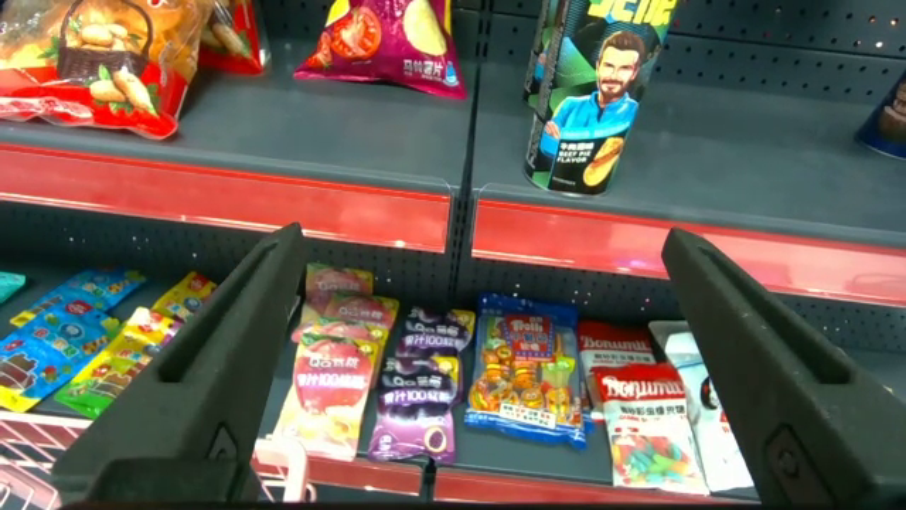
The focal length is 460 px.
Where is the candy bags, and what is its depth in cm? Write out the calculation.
Location: (524, 370)
Edges: (474, 364), (582, 378)
Apparent span = √((582 − 474)² + (378 − 364)²) = 109 px
True span ≈ 15.7 cm
Depth = focal length × true span / apparent span = 460 × 15.7 / 109 = 66.3 cm
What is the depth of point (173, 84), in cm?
35.7
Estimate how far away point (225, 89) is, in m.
0.417
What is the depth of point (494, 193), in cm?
30.7
